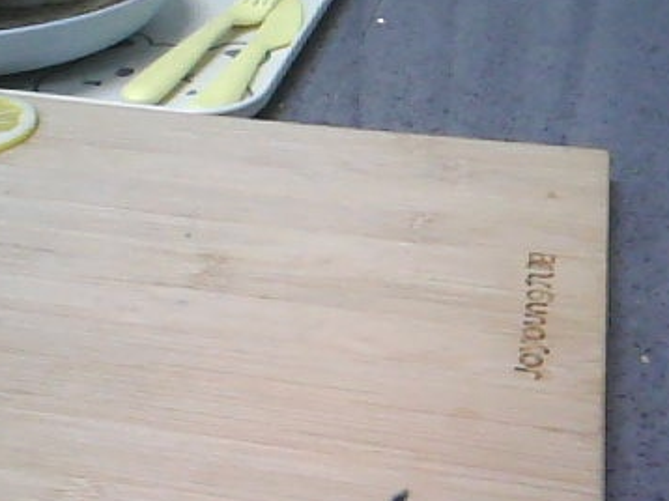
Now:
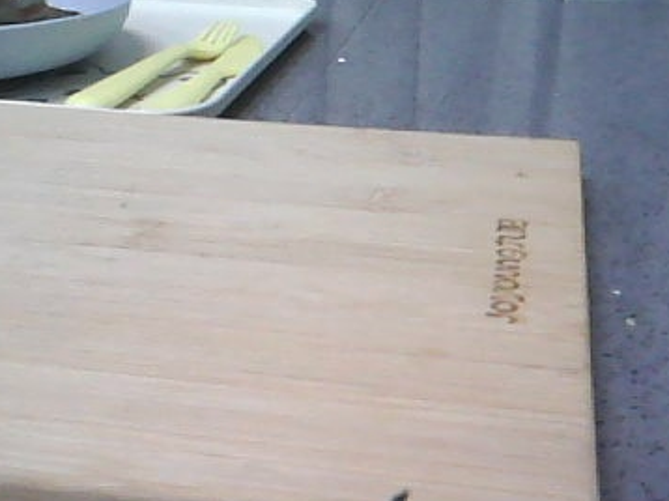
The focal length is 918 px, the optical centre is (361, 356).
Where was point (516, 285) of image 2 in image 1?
[542, 334]
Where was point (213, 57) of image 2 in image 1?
[258, 22]
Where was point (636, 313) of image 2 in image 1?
[651, 348]
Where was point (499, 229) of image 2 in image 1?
[530, 265]
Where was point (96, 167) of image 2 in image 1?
[158, 186]
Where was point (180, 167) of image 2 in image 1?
[235, 185]
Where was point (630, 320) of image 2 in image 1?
[645, 356]
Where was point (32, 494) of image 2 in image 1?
out of view
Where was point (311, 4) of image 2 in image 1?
out of view
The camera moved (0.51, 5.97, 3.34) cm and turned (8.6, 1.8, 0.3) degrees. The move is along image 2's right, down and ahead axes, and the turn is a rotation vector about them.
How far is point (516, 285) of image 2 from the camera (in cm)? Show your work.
Match in image 1: (542, 334)
Lens distortion: small
Corrected for the turn = (542, 334) rotated by (-8.6, -1.8, -0.3) degrees = (514, 471)
Shift in y = 471 − 285 = 186 px
Pixels from centre = 471 − 356 = 115 px
Depth = (focal length × move down − pixels from centre × move ahead) / shift = (918 × 5.97 − 115 × 3.34) / 186 = (5480.46 − 384.1) / 186 = 5096.36 / 186 = 27.4 cm
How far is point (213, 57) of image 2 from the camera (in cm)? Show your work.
Match in image 1: (258, 22)
Lens distortion: small
Corrected for the turn = (258, 22) rotated by (-8.6, -1.8, -0.3) degrees = (232, 171)
Shift in y = 171 − 57 = 114 px
Pixels from centre = 171 − 356 = -185 px
Depth = (focal length × move down − pixels from centre × move ahead) / shift = (918 × 5.97 − (-185) × 3.34) / 114 = (5480.46 − (-617.9)) / 114 = 6098.36 / 114 = 53.5 cm
